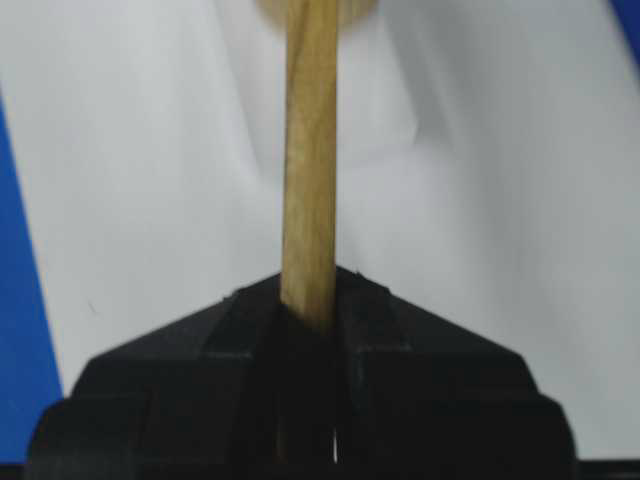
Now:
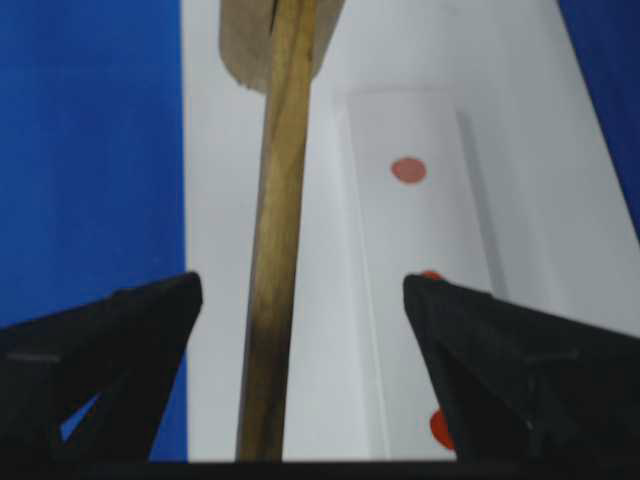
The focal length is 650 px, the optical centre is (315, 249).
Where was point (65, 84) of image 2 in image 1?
out of view
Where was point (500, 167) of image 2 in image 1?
out of view
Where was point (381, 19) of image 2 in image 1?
out of view
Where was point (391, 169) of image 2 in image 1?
out of view
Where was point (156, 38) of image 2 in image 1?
out of view
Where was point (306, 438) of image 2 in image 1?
[141, 96]
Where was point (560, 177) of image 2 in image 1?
out of view
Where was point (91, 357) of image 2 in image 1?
on the gripper
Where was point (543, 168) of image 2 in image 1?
out of view
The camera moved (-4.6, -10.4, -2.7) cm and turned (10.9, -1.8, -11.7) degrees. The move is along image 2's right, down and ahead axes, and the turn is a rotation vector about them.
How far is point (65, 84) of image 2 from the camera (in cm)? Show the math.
Same point in image 1: out of view, so can't triangulate
Estimated depth ≈ 36.3 cm
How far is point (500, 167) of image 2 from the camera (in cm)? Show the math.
Same point in image 1: out of view, so can't triangulate
Estimated depth ≈ 33.6 cm
